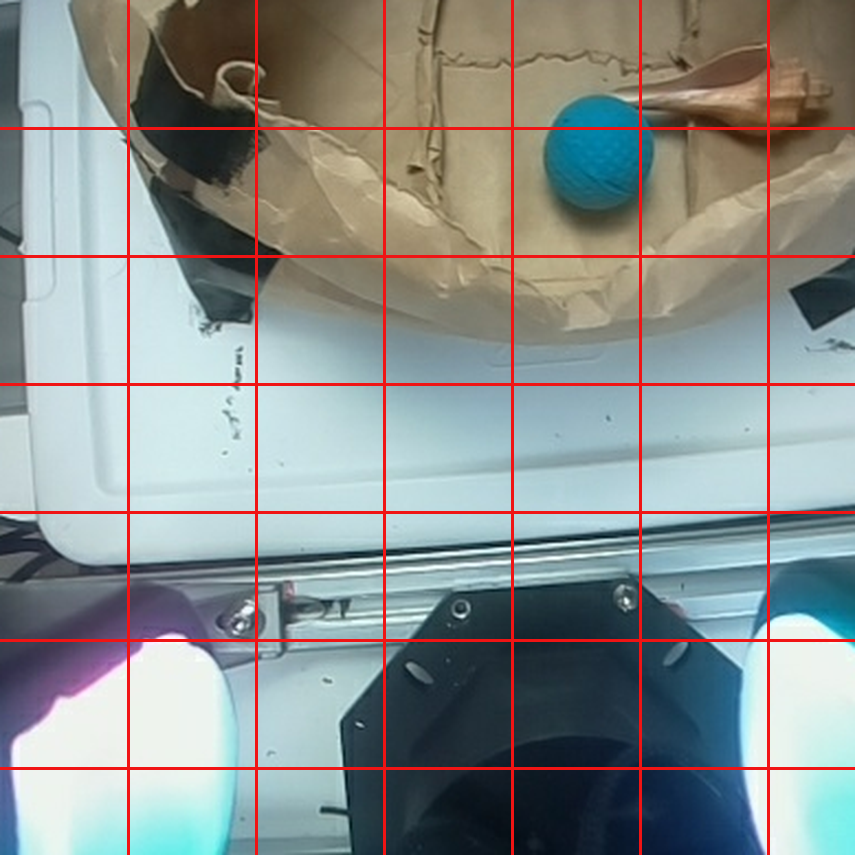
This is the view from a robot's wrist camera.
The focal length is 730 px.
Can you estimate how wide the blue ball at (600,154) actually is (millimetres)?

About 38 mm

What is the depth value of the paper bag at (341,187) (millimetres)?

About 157 mm

